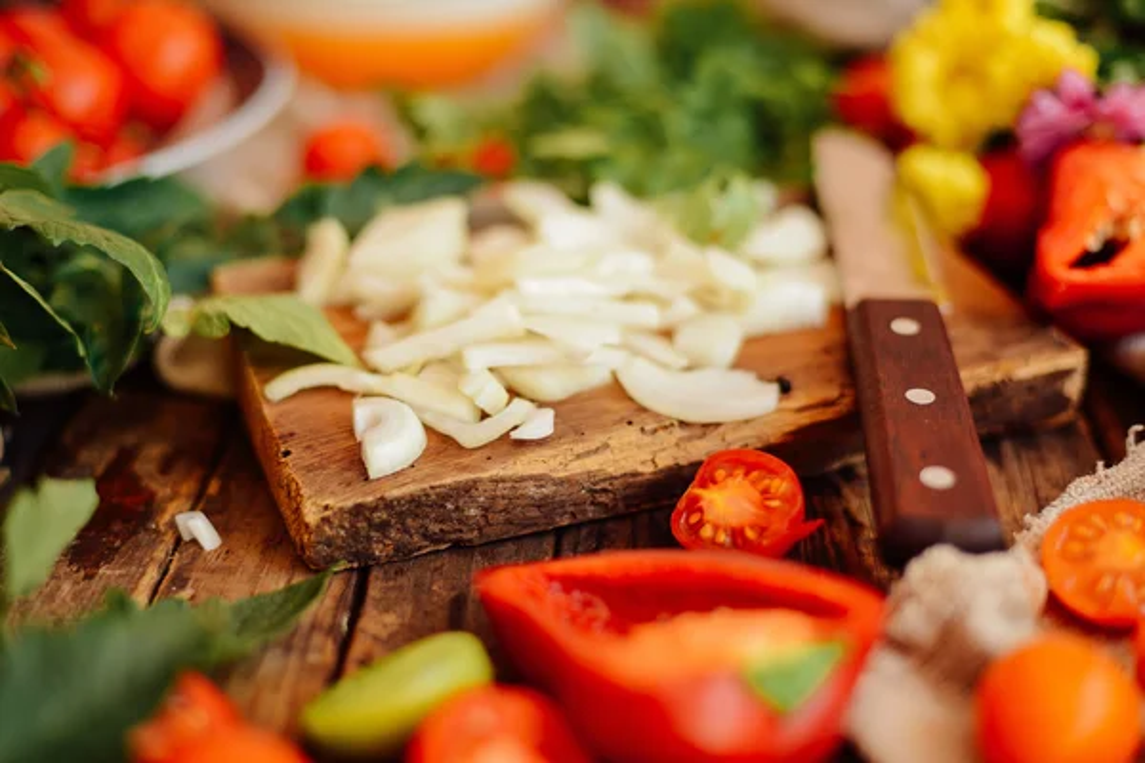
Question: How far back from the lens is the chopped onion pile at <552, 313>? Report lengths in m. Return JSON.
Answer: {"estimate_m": 0.576}

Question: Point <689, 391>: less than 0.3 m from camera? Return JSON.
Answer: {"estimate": false}

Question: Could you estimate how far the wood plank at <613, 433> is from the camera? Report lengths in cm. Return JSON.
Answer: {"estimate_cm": 54.6}

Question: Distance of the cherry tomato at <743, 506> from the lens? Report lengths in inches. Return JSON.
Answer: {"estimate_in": 20.4}

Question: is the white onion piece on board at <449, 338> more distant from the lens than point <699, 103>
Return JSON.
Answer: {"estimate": false}

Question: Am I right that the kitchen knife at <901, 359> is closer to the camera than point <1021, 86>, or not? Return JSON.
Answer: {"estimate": true}

